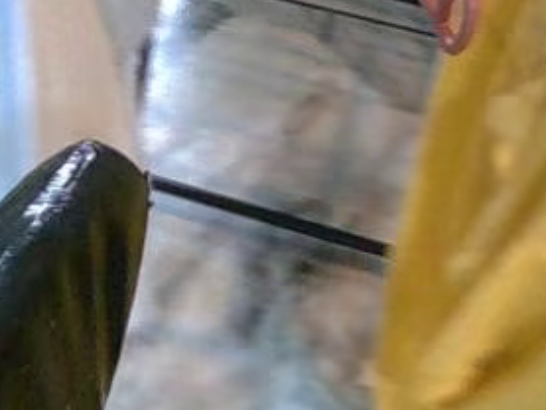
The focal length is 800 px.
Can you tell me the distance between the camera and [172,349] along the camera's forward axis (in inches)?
37.72

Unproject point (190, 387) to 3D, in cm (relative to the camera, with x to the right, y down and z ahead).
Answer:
(-9.2, 20.7, 92.6)

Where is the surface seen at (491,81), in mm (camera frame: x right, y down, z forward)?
(160, -90, 576)

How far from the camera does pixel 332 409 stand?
0.92 metres

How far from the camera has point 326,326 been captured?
1.00 meters

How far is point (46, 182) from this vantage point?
8.6 centimetres

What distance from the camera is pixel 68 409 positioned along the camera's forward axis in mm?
79

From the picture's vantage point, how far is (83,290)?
81mm

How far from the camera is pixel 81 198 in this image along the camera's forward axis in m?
0.08

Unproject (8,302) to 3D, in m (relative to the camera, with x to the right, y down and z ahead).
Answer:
(-0.022, 0.008, 0.068)

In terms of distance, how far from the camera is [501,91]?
54.5 centimetres

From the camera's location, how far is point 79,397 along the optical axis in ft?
0.27
